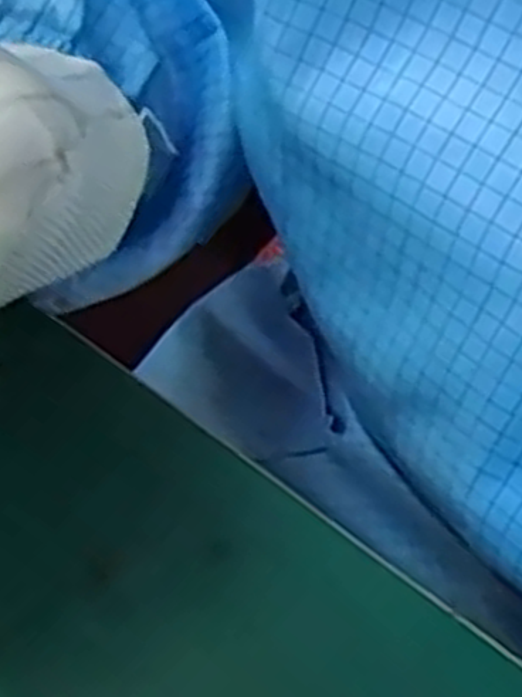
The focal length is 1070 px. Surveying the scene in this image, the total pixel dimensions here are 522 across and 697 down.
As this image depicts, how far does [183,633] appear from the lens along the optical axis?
239 millimetres

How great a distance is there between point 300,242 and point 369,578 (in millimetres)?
79

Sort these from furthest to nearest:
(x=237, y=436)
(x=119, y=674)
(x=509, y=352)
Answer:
(x=237, y=436), (x=119, y=674), (x=509, y=352)

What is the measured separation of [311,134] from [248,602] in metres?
0.105

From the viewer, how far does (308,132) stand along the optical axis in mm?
226

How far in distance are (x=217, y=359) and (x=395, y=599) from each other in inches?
7.95

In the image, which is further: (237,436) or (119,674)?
(237,436)

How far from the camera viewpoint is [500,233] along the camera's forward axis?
20.7 cm

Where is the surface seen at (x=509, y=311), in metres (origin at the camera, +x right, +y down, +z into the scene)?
(0.047, -0.007, 0.209)

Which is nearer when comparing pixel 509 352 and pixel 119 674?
pixel 509 352

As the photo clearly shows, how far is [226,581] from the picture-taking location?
0.246m

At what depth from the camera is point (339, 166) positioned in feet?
0.740

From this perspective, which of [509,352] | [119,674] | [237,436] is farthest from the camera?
[237,436]

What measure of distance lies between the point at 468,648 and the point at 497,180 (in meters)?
0.103

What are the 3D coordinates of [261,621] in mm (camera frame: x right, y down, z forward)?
(0, 61, 243)

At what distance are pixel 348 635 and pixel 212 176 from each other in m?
0.138

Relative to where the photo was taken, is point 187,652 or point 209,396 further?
point 209,396

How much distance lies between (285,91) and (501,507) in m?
0.097

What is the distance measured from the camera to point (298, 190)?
0.244 m

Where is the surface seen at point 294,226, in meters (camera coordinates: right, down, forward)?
(0.008, -0.029, 0.253)

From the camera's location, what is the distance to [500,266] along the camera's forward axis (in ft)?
0.682

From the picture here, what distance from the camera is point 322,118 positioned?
22.3 cm

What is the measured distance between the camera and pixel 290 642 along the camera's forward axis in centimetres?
24.2
